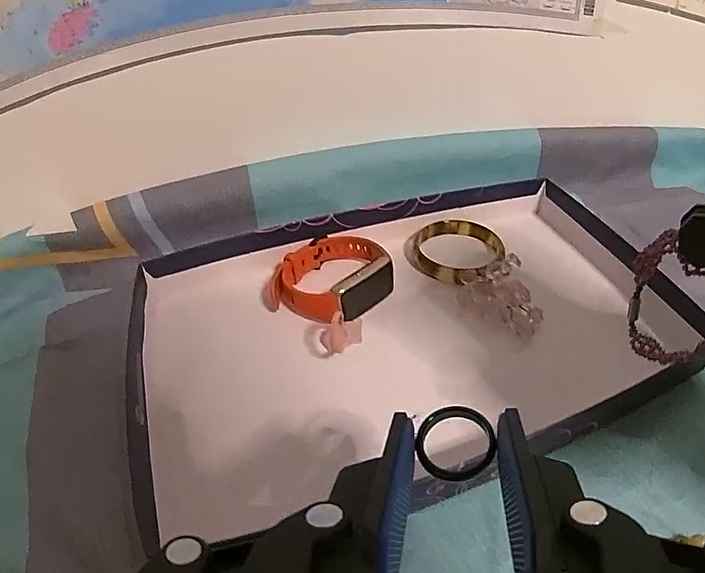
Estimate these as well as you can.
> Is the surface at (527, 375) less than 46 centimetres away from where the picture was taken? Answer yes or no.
Yes
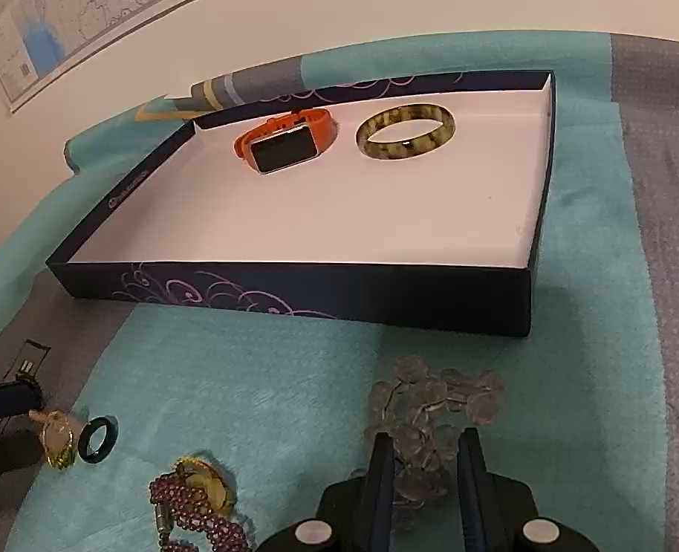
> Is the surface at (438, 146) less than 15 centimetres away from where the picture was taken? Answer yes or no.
No
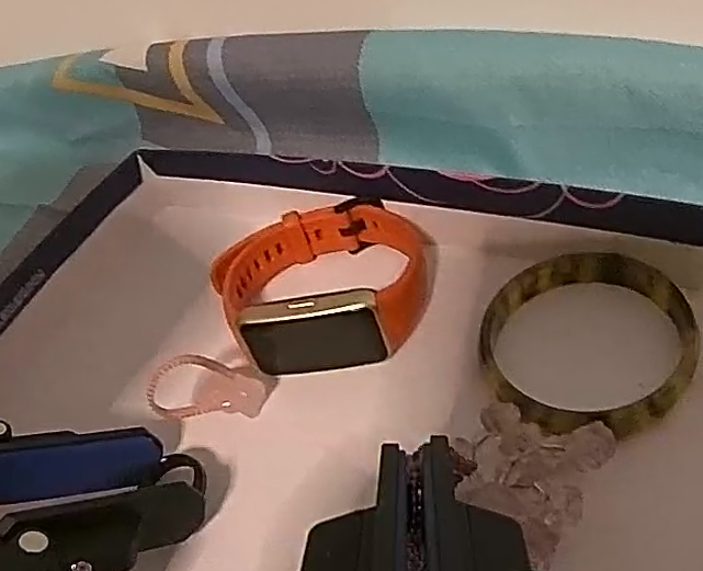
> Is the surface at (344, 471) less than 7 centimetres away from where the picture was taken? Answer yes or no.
No
